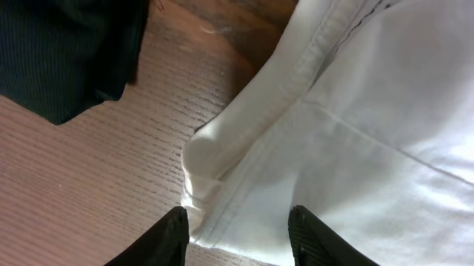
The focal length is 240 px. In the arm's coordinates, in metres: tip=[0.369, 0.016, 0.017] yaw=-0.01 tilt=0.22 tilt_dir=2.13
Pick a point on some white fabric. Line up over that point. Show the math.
White fabric: pixel (339, 139)
Going straight down, the gripper lands at: (240, 202)
Gap right in the picture ≈ 0.041 m
Gap up in the picture ≈ 0.029 m
Picture right, in the arm's axes = (cos(yaw), sin(yaw)) = (cos(-0.01), sin(-0.01)) = (1.000, -0.010)
Picture up, in the arm's axes = (-sin(yaw), cos(yaw)) = (0.010, 1.000)
Move = gap right × picture right + gap up × picture up = 0.041 × (1.000, -0.010) + 0.029 × (0.010, 1.000) = (0.041, 0.029) m
Target = tip + move = (0.369, 0.016) + (0.041, 0.029) = (0.410, 0.045) m
Length of the move = √(0.041² + 0.029²) = 0.050 m
Lined up already (within 0.02 m)? 0.050 ≥ 0.02, so no
